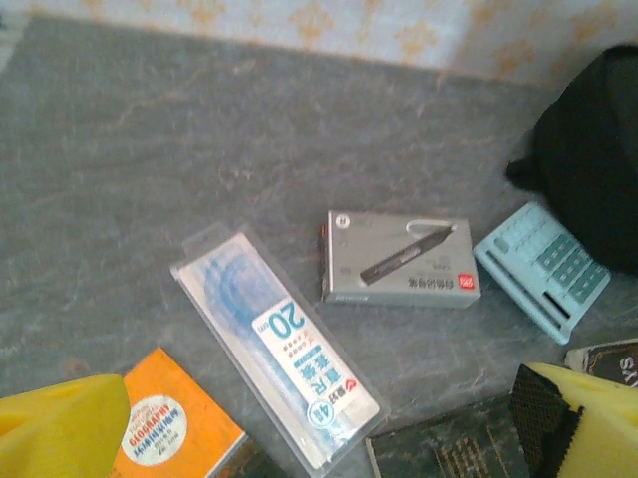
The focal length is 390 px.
- Suppose the picture is reflected across a vertical line. Would the orange-and-white book then sit to the right or left of the teal calculator?
= right
- Suppose the picture is shown in a mirror. Does the orange-and-white book then appear on the right?
= yes
- Would it be wrong to say the teal calculator is in the left half of the picture?
= yes
